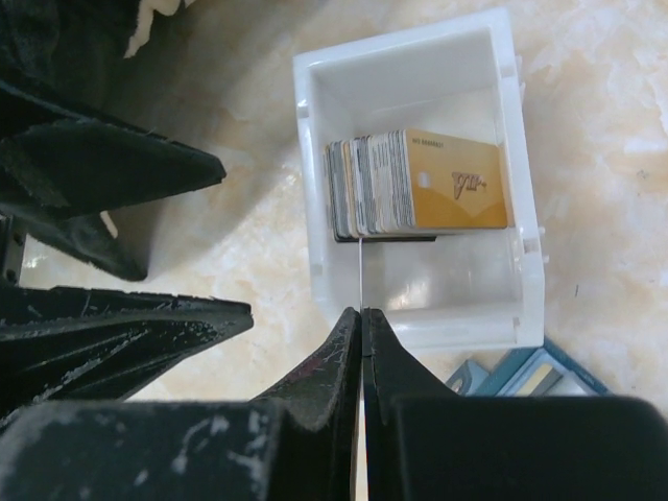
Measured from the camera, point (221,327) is 162 mm away.
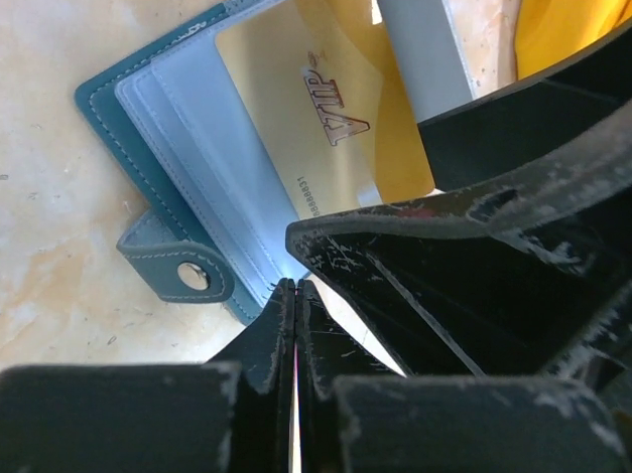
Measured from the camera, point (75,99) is 122 mm away.
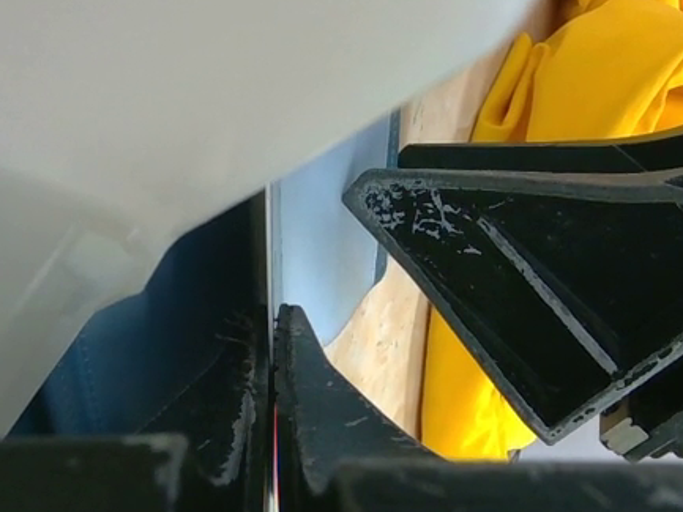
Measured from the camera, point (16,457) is 33 mm away.
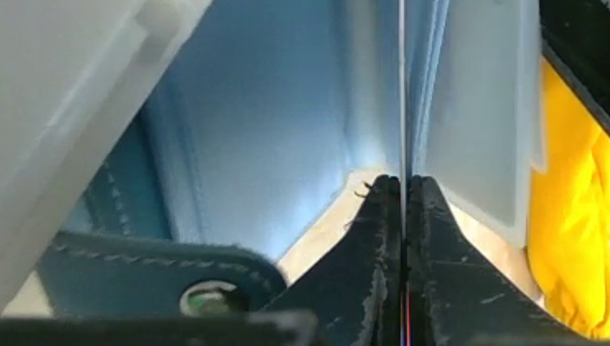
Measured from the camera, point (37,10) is 91 mm away.
